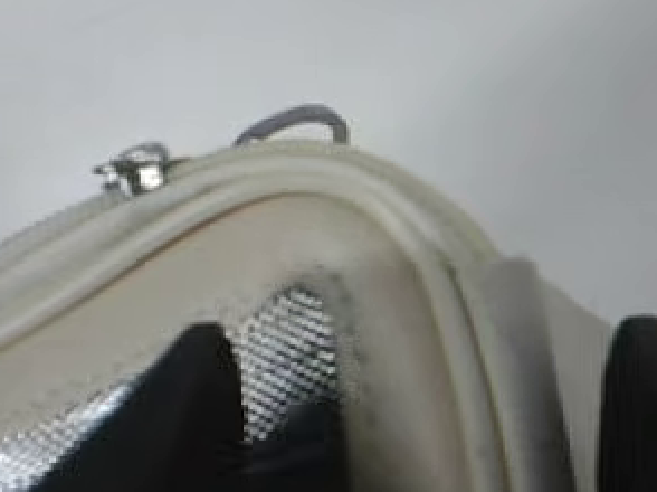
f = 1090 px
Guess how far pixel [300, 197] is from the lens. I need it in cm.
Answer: 11.7 cm
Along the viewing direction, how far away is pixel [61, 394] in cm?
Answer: 12.9 cm
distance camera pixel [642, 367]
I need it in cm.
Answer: 10.3 cm
